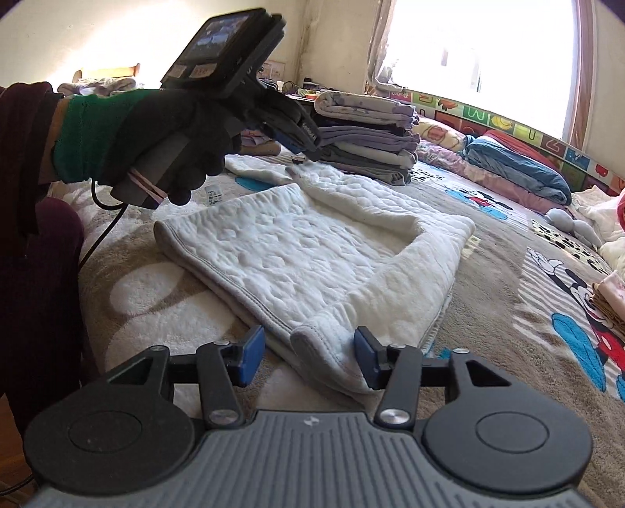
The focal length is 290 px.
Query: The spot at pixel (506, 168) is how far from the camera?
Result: 1.031 m
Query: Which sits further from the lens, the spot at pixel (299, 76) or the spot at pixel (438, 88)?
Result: the spot at pixel (299, 76)
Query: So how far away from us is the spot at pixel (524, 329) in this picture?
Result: 0.215 m
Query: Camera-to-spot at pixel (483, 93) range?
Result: 1.392 m
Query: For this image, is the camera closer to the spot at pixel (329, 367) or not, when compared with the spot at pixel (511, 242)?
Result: yes
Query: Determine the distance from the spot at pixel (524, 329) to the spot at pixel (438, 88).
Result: 1.921 m
